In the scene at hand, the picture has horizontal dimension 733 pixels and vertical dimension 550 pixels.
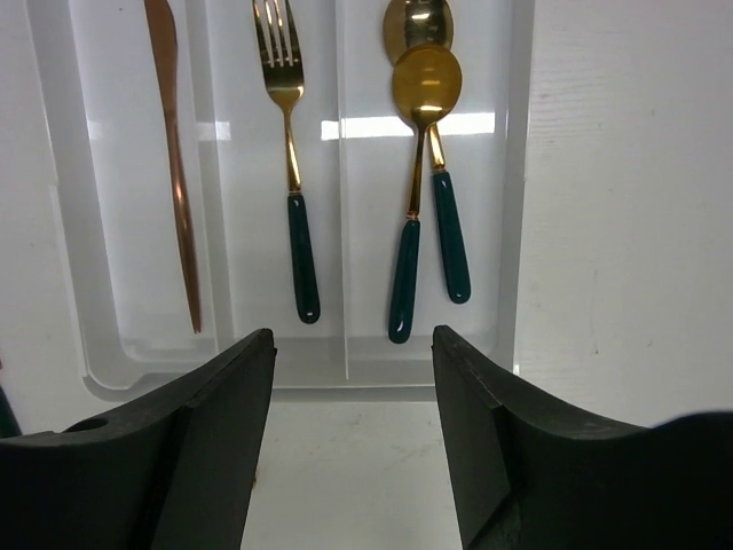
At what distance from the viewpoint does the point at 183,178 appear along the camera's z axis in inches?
11.13

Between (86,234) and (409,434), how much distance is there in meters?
0.255

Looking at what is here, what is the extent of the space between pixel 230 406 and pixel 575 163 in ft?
0.865

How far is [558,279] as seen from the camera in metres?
0.303

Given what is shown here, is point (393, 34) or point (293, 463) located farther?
point (293, 463)

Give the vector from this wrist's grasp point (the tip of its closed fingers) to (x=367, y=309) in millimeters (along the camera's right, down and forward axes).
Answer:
(4, 2, 155)

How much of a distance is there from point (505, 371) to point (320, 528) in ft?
1.034

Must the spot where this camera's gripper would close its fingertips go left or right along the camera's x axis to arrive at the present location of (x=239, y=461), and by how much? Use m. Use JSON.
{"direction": "left", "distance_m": 0.026}

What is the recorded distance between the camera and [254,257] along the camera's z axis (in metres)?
0.295

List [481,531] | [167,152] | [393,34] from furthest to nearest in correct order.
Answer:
[167,152] > [393,34] > [481,531]

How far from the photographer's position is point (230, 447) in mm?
102

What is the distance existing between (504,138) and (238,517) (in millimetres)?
251

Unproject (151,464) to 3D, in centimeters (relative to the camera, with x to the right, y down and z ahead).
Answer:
(-3.2, 2.8, 6.6)

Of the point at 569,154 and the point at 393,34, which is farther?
the point at 569,154

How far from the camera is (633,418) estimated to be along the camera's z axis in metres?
0.329

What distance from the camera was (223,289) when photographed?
30.1 cm

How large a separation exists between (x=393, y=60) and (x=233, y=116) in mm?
102

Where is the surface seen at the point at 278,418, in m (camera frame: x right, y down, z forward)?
(-0.066, 0.103, 0.330)

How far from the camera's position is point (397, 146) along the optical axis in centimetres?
27.9

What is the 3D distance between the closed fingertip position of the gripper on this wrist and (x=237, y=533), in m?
0.065

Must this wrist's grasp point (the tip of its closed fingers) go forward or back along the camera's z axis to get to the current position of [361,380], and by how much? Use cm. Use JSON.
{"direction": "forward", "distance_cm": 13.8}

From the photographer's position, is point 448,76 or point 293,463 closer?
point 448,76

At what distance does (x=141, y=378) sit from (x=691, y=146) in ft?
1.258

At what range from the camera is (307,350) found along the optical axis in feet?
1.021

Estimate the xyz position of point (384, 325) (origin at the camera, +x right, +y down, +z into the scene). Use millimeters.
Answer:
(11, 32, 307)

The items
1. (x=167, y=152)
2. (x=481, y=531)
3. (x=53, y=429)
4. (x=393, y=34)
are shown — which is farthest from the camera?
(x=53, y=429)

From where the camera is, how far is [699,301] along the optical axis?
12.06 inches
